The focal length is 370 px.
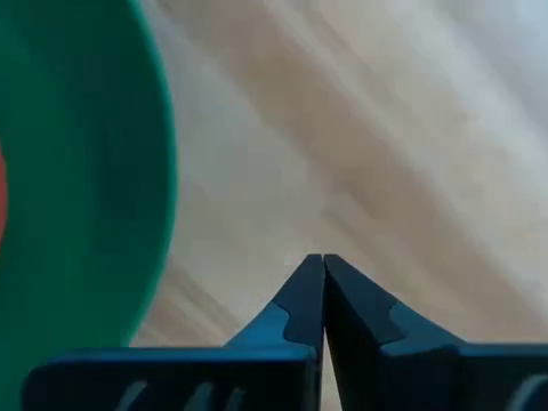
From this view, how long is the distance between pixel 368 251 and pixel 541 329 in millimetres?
116

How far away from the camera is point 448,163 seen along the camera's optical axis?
19.2 centimetres

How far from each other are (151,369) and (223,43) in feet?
0.559

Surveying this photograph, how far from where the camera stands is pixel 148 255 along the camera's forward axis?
0.558 ft

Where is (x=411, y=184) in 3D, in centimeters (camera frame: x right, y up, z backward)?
(7.2, 1.1, -19.2)

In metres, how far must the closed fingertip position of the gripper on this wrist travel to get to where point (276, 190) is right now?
0.085

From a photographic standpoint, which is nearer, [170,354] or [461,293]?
[170,354]

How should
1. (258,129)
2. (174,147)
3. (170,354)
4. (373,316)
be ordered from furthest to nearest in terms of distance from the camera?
(258,129) → (174,147) → (373,316) → (170,354)

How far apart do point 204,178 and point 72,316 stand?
9.0 cm

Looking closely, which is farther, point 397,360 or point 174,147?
point 174,147

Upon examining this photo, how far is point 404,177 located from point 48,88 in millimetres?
175

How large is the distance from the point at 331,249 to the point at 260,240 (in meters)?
0.037

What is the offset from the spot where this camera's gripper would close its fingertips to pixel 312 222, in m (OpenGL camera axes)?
(0.005, 0.010, -0.083)

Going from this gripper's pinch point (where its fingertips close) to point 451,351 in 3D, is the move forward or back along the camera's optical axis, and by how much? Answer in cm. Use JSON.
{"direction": "back", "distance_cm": 7.1}

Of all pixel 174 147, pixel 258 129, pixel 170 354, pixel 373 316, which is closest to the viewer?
pixel 170 354

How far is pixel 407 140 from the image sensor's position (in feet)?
0.621

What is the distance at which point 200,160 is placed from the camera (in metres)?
0.184

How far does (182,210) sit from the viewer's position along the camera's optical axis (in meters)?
0.187

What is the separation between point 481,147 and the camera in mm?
192

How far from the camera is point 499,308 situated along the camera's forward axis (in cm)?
20.4

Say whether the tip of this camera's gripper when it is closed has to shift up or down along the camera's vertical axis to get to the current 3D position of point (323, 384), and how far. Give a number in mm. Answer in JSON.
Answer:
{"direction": "down", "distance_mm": 82}

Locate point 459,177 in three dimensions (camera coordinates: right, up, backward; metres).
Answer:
(0.099, 0.015, -0.193)

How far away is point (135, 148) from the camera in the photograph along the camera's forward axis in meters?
0.167

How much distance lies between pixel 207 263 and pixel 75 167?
0.076 m

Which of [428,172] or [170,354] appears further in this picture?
[428,172]

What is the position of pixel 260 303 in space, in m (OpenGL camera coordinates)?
(-0.007, -0.052, -0.197)

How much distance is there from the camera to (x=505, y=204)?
0.196m
